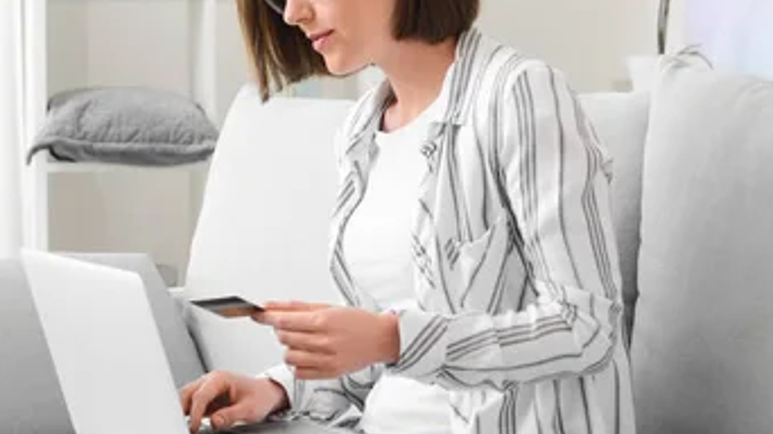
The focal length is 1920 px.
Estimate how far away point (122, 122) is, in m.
3.816
